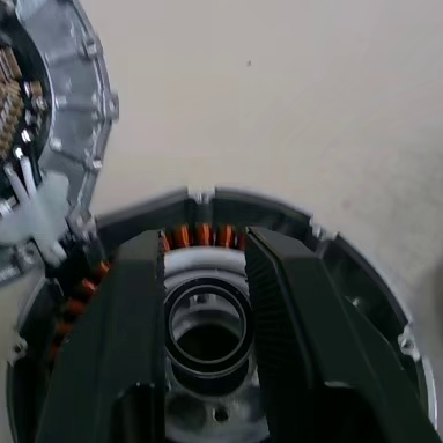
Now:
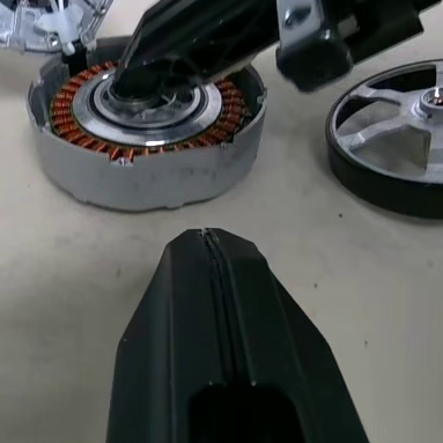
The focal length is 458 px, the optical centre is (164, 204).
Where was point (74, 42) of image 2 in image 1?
[62, 238]
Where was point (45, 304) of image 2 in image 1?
out of view
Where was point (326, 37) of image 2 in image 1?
moved
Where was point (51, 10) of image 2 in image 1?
[14, 196]
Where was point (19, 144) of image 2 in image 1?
out of view
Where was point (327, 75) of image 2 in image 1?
on the gripper
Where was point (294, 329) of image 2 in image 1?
on the gripper
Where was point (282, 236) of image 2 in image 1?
out of view
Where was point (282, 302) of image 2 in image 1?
on the gripper
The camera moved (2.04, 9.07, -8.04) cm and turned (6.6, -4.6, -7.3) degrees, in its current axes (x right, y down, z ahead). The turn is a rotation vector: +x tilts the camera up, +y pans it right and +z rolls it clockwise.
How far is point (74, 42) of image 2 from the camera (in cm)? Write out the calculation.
Same point in image 1: (62, 238)
Lens distortion: small
Corrected for the turn = (62, 238) rotated by (-6.6, 4.6, 7.3) degrees = (92, 280)
Parallax in y = 280 - 42 = 238 px
Pixels from centre = 280 - 204 = 76 px
Depth = (focal length · move down - pixels from centre · move ahead) / parallax = (458 · 9.07 - 76 · (-8.04)) / 238 = (4154.06 - (-611.04)) / 238 = 4765.1 / 238 = 20.0 cm
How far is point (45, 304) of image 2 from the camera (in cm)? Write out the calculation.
Same point in image 1: out of view, so can't triangulate
Estimated depth ≈ 13.8 cm
